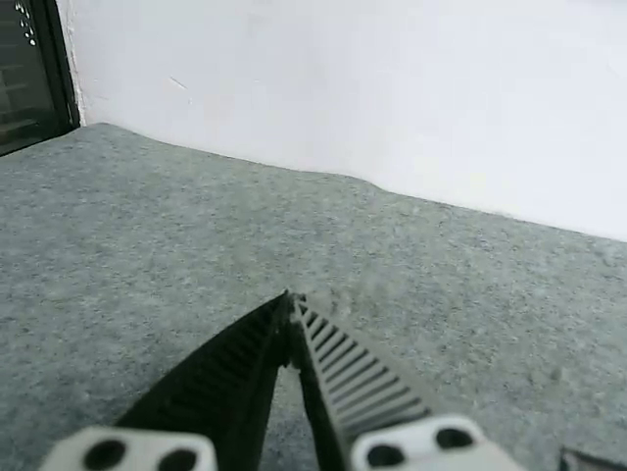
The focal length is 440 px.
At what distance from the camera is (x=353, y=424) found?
3.30 inches

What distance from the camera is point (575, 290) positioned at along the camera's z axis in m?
0.342

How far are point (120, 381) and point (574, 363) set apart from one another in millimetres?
270

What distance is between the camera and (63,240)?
336 mm

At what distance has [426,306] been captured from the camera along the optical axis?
311 mm

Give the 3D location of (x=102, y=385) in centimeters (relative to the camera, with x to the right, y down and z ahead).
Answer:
(-11.1, 7.9, 23.5)

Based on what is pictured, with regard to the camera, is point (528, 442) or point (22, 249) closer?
point (528, 442)

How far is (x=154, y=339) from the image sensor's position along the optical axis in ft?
0.868

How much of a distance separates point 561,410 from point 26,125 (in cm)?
54.6

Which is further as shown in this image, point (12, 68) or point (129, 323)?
point (12, 68)

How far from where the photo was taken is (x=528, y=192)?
1.380 feet

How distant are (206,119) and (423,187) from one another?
243 mm

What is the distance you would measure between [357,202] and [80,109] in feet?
1.126

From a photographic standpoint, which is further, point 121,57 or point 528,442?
point 121,57

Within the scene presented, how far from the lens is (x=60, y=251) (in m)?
0.326

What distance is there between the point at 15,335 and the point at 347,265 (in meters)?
0.220

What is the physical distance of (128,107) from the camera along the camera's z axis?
50.3 cm

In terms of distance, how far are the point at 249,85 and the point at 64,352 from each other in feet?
0.994

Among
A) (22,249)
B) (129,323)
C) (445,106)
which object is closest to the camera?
(129,323)

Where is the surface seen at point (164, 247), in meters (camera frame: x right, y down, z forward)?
(-0.114, 0.009, 0.341)

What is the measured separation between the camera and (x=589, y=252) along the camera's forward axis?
1.277ft

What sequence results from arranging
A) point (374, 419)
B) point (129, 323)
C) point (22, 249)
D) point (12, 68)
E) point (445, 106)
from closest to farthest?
point (374, 419) → point (129, 323) → point (22, 249) → point (445, 106) → point (12, 68)

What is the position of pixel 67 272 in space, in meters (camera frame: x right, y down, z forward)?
(-0.169, 0.025, 0.307)
